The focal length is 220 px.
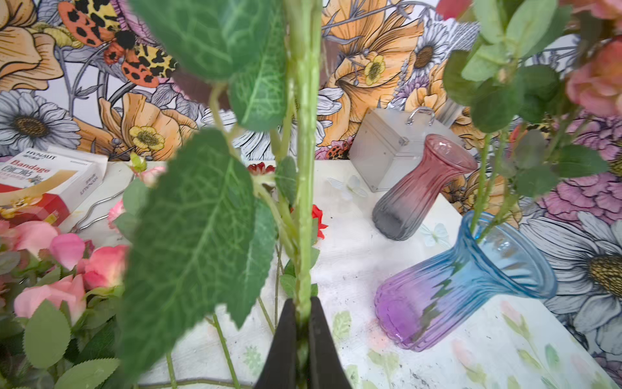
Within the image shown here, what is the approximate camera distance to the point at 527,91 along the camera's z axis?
21.3 centimetres

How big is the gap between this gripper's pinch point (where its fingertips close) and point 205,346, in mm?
274

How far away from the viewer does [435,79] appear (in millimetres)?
633

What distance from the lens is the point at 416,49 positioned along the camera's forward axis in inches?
21.25

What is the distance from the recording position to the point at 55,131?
385 mm

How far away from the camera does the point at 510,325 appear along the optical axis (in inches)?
17.27

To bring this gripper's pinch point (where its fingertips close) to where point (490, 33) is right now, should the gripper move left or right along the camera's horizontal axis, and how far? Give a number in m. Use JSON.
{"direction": "right", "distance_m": 0.159}

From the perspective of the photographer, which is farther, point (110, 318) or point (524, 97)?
point (110, 318)

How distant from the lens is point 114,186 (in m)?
0.408

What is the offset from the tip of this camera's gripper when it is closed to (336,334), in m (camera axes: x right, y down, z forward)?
(0.050, 0.163, 0.245)

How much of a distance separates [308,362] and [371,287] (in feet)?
1.244

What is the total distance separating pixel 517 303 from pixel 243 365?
58.6cm

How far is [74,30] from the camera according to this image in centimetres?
31.5

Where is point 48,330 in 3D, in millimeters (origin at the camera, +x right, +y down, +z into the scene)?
(-255, 133, 216)

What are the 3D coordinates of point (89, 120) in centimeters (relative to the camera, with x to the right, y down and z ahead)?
(-39.2, -11.6, 39.7)

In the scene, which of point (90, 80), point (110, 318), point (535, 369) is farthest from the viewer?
point (535, 369)

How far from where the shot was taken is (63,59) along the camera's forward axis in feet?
1.083

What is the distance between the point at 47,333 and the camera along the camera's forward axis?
0.216m

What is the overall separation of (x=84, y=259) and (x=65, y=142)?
0.871 ft

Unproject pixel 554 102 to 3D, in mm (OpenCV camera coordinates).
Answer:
(244, -78, 212)

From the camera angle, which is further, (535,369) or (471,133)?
(471,133)

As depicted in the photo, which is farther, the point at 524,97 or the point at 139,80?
the point at 139,80

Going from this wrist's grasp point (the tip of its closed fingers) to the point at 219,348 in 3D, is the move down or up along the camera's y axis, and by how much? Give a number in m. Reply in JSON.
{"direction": "down", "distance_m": 0.149}

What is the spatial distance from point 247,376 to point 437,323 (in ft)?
0.860

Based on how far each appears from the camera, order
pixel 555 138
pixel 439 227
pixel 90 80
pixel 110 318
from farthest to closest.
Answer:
1. pixel 439 227
2. pixel 90 80
3. pixel 110 318
4. pixel 555 138

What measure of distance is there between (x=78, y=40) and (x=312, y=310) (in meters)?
0.485

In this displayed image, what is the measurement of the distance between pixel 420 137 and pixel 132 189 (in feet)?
2.009
